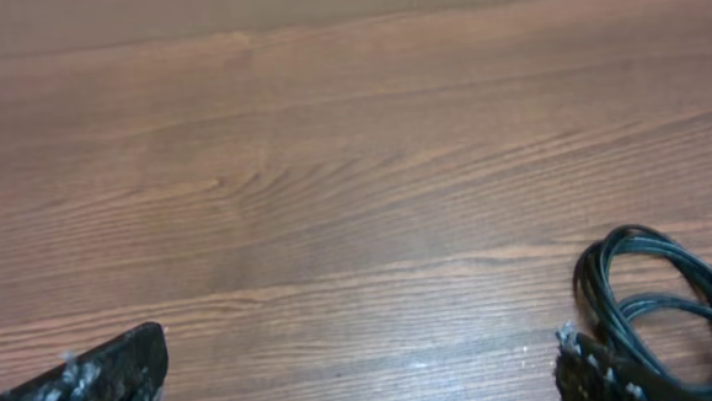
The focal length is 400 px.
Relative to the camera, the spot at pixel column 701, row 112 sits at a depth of 0.421 m.
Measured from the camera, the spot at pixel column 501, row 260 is 0.335 m away.
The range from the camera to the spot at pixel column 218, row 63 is 0.513 m.
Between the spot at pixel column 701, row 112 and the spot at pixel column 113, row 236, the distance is 0.615 m.
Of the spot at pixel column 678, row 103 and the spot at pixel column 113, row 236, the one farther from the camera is the spot at pixel column 678, row 103.
